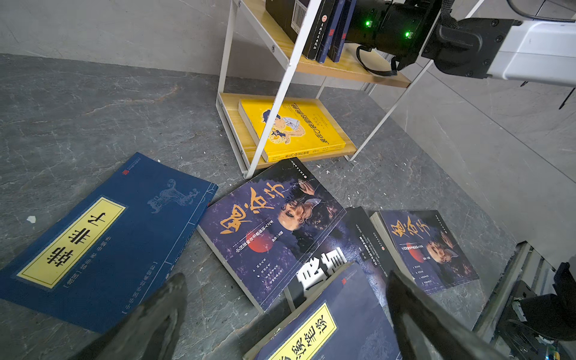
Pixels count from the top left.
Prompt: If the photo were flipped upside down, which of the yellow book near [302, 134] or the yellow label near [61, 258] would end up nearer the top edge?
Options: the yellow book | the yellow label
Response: the yellow label

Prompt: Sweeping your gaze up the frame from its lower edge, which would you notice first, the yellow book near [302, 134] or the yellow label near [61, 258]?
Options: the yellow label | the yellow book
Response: the yellow label

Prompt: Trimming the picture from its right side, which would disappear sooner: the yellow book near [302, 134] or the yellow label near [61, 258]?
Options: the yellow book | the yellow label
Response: the yellow book

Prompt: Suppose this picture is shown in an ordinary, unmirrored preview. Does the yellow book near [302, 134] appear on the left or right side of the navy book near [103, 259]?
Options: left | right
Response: right

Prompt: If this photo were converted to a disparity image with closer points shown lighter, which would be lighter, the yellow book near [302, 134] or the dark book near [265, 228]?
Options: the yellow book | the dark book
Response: the dark book

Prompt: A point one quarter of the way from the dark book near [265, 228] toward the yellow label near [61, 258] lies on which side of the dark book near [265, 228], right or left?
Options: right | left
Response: left

